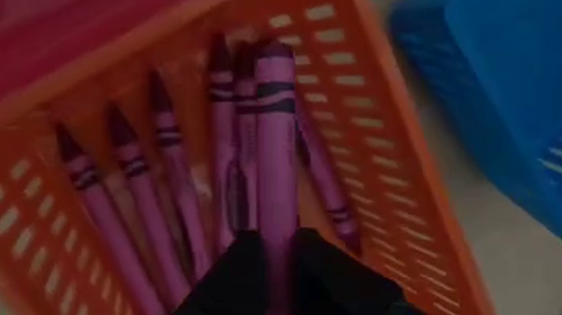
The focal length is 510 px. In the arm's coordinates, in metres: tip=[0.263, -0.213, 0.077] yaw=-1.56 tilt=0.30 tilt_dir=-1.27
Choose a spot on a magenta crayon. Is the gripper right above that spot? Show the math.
Magenta crayon: pixel (273, 159)
Spot straight below the gripper: (205, 164)
Gap right in the image ≈ -0.005 m, ignoring height (the point only appears right of the landing spot because of the viewpoint)
Gap up in the image ≈ 0.022 m
Image right, in the arm's axes = (cos(yaw), sin(yaw)) = (cos(-1.56), sin(-1.56)) = (0.011, -1.000)
Image up, in the arm's axes = (-sin(yaw), cos(yaw)) = (1.000, 0.011)
Move = gap right · image right + gap up · image up = -0.005 · (0.011, -1.000) + 0.022 · (1.000, 0.011) = (0.022, 0.005) m
Goal = tip + move = (0.263, -0.213) + (0.022, 0.005) = (0.285, -0.208) m
Length of the move = √(0.022² + 0.005²) = 0.023 m
Lined up (within 0.02 m)? 0.023 ≥ 0.02, so no
